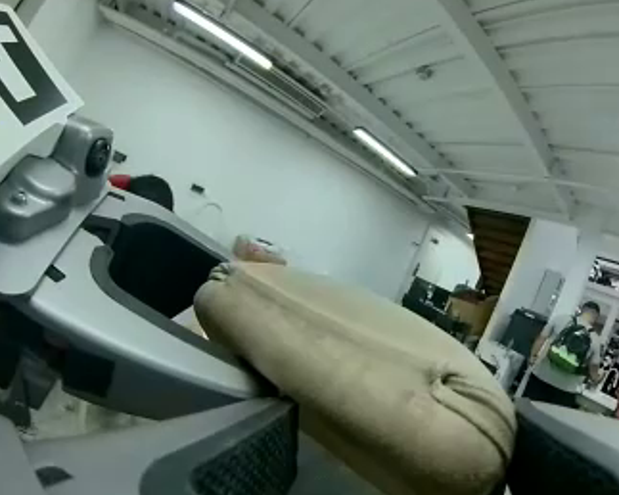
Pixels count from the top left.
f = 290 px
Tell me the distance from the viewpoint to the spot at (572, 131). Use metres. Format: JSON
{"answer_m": 1.71}
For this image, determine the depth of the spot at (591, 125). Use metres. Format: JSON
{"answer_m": 1.49}
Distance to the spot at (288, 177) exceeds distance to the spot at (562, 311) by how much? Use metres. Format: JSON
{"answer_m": 2.16}
